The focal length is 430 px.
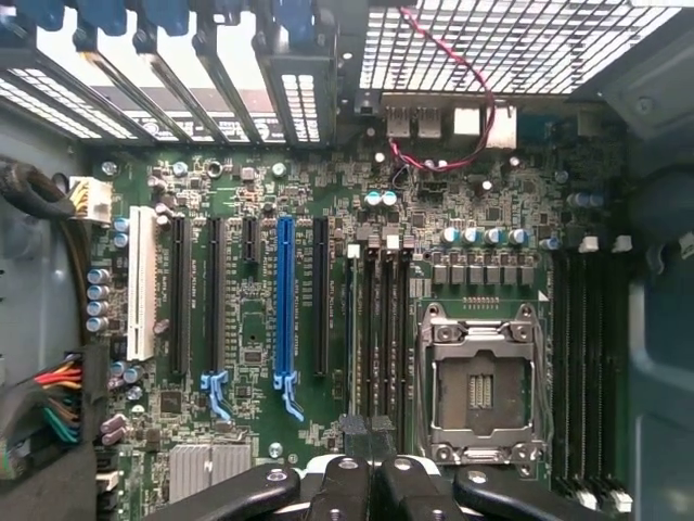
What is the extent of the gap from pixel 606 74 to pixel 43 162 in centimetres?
28.5

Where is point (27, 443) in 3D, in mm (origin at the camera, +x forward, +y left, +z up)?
(215, 162, -91)

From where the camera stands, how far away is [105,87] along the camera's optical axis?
17.9 cm

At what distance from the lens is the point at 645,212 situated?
0.810ft

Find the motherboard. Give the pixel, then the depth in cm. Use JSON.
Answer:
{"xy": [326, 185], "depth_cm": 25.7}

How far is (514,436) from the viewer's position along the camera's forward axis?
0.252 metres

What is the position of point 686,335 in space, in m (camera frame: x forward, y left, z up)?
(0.223, -0.180, -0.037)

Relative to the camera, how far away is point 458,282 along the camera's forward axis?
252 mm

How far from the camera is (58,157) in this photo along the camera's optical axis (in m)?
0.233

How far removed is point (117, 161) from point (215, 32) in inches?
5.62

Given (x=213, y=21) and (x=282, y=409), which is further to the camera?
(x=282, y=409)

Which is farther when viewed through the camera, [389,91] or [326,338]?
[326,338]

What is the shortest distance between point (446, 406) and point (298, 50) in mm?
205

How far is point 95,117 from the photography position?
210 millimetres

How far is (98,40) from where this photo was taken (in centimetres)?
14.6

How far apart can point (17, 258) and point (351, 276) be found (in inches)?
6.71

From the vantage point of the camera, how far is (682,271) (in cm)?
22.4
